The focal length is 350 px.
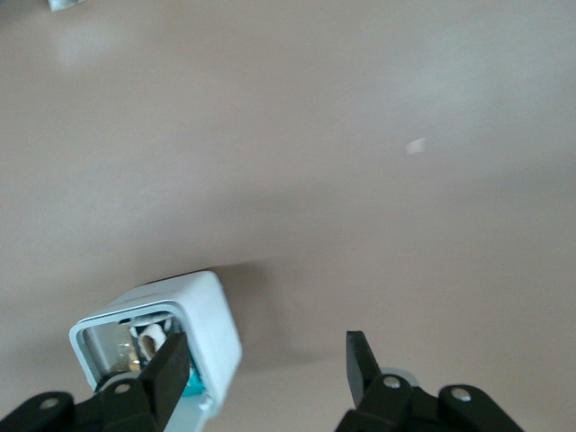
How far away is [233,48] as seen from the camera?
0.42 meters

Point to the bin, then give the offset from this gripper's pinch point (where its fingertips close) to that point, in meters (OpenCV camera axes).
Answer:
(208,315), offset (-0.089, 0.060, 0.260)

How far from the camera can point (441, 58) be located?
1.295 feet

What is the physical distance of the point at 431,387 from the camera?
48.0 cm

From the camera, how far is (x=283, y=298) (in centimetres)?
48.1

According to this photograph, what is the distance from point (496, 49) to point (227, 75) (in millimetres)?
312

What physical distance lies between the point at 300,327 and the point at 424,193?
9.65 inches

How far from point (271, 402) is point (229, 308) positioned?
6.43 inches

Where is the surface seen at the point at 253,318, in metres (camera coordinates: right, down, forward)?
(-0.052, 0.143, 0.494)

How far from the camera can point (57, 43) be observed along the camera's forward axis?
45.2cm

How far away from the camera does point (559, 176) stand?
0.40m

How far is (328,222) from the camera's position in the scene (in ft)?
1.48

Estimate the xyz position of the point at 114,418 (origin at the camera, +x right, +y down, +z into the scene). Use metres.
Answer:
(-0.047, 0.054, 0.093)

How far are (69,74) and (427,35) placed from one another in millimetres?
453

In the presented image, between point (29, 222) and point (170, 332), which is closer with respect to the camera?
point (170, 332)

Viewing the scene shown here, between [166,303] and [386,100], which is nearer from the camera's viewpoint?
[166,303]

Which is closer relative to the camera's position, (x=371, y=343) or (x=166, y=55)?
(x=166, y=55)

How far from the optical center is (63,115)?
0.47 metres
